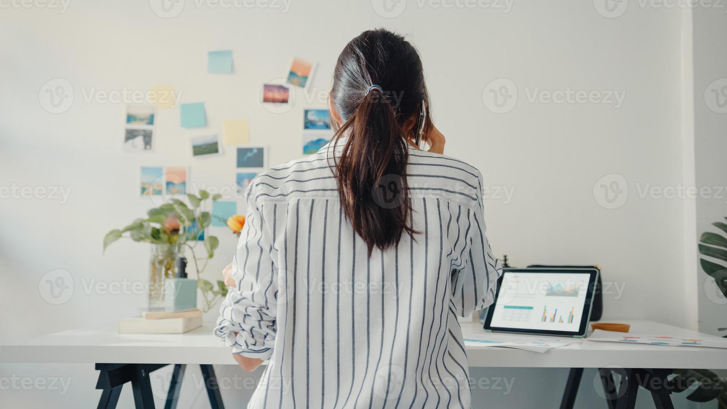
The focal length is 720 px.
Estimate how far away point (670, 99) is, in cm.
196.4
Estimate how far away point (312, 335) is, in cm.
108.7
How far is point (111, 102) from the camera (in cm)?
201.8
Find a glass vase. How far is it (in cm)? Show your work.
Pixel: (160, 271)
Edges: (153, 308), (166, 243)
Size in the image = √((166 - 153)² + (308 - 243)²) = 66 px
Real size ≈ 16.4 cm
Distance from the camera = focal length × real size / size in the image = 720 × 16.4 / 66 = 178.9 cm
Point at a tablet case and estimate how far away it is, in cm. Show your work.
Pixel: (596, 291)
Edges: (531, 264), (602, 306)
Size in the image = √((602 - 531)² + (306 - 264)²) = 82 px
Real size ≈ 21.5 cm
Distance from the camera = focal length × real size / size in the image = 720 × 21.5 / 82 = 188.8 cm
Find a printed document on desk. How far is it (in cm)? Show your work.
Pixel: (519, 341)
Edges: (462, 336), (580, 341)
Size in the image = √((580 - 462)² + (341 - 336)²) = 118 px
Real size ≈ 25.0 cm
Distance from the camera = focal length × real size / size in the image = 720 × 25.0 / 118 = 152.5 cm
